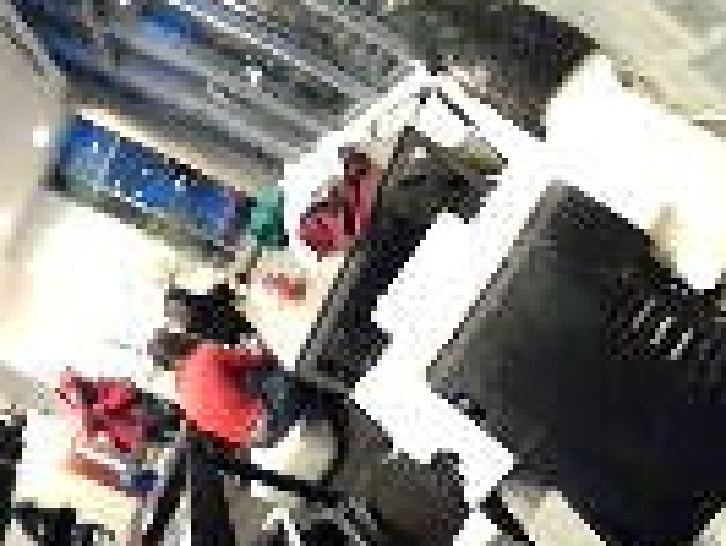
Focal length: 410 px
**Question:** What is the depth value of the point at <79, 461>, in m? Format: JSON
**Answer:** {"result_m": 4.60}

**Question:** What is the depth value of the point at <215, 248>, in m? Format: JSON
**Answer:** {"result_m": 6.50}

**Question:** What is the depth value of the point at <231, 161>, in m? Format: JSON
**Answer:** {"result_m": 5.90}

